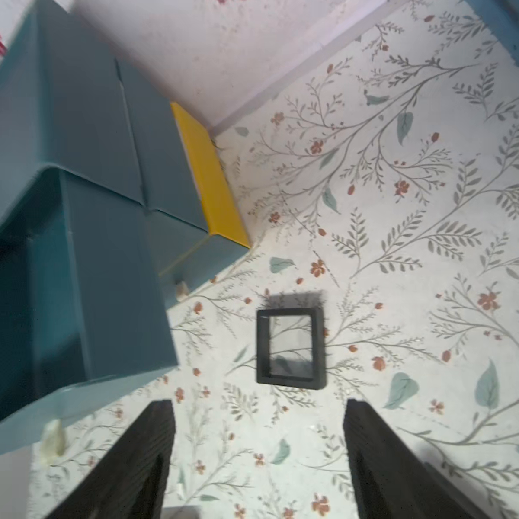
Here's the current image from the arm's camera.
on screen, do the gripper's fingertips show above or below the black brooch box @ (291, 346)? below
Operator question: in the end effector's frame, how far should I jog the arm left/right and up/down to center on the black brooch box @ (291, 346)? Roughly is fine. right 3 cm / down 13 cm
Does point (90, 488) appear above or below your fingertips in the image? below
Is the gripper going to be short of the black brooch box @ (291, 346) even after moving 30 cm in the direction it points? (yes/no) no
